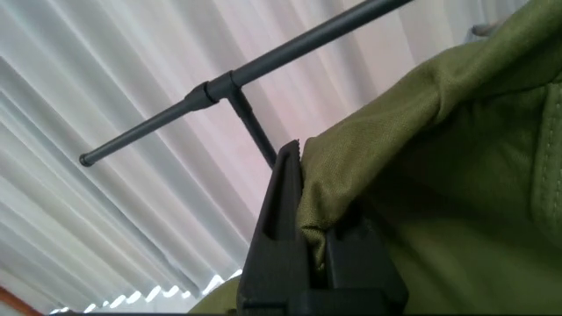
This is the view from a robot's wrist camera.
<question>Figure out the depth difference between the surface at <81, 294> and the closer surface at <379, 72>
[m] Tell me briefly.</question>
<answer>Just about 1.09 m.</answer>
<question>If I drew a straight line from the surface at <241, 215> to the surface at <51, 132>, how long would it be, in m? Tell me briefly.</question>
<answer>Best guess: 0.95 m.</answer>
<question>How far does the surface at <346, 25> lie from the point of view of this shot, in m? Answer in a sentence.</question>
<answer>I'd say 0.33 m.</answer>
